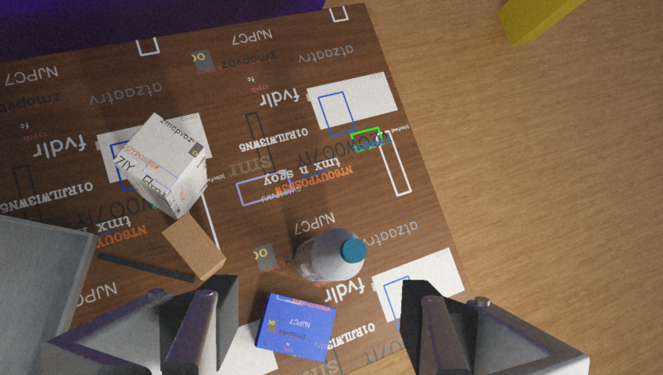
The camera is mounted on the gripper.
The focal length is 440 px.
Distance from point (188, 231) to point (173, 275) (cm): 24
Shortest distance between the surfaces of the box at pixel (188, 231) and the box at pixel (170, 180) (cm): 3
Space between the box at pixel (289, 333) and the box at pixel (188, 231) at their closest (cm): 8
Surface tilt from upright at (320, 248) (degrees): 27
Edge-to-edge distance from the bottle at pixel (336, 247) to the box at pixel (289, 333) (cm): 3
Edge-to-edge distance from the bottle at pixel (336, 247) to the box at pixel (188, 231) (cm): 11
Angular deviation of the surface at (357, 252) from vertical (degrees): 90
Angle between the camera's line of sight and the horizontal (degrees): 71
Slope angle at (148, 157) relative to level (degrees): 0
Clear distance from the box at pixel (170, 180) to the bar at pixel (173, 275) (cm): 7
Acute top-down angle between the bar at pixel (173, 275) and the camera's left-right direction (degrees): 14
